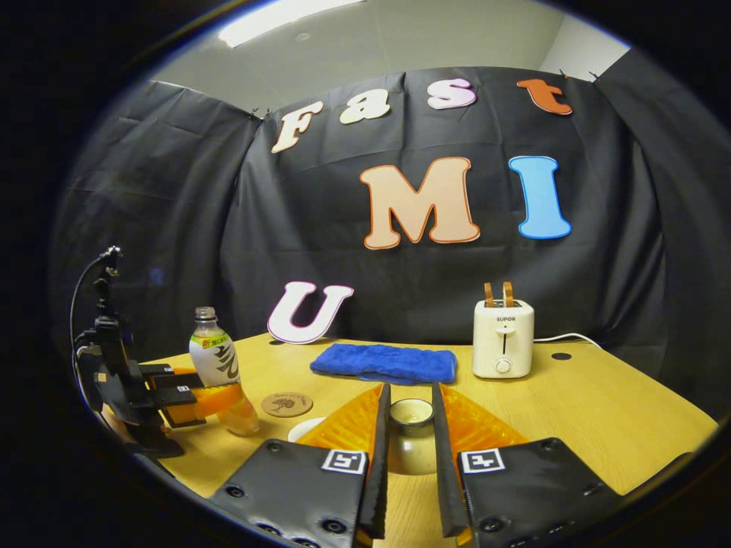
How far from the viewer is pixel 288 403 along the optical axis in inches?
14.51

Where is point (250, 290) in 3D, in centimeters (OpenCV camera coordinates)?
(-56.3, 8.3, 108.4)

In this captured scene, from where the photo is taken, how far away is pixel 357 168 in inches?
33.85

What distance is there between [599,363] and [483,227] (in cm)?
55.2

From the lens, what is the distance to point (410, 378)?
0.44 meters

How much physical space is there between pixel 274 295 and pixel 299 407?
0.74m

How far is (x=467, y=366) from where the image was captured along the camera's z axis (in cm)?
50.5

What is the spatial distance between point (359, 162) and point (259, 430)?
963mm

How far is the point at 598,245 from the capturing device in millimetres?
449

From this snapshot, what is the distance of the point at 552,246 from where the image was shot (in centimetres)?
54.3

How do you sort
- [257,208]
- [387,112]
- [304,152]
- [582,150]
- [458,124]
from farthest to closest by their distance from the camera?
[257,208] > [304,152] > [387,112] > [458,124] > [582,150]

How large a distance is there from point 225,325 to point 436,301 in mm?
1069

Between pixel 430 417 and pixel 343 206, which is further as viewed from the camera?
pixel 343 206

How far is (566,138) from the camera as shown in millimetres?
486

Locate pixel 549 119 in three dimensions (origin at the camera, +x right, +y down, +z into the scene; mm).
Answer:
(614, -660, 514)

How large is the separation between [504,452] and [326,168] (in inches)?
42.05

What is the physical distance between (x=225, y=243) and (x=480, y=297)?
3.968 feet

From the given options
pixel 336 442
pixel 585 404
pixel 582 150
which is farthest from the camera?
pixel 582 150

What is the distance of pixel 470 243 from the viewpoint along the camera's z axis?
0.68 metres

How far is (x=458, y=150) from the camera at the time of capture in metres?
0.70

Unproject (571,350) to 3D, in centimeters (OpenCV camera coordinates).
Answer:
(54.4, 23.9, 45.0)

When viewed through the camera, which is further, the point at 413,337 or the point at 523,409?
the point at 413,337

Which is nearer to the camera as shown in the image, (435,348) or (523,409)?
(523,409)
